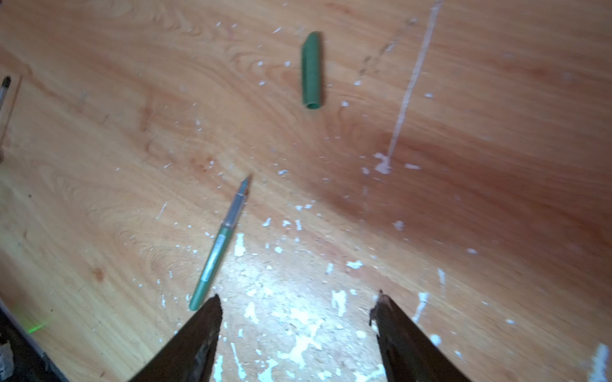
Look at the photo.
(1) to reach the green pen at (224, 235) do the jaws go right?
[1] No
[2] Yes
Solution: 1
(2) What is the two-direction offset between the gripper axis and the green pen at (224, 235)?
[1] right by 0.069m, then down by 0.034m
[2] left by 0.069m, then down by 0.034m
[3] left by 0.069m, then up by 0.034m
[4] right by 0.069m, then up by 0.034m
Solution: 2
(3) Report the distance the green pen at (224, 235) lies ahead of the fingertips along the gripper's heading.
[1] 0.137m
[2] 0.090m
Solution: 2
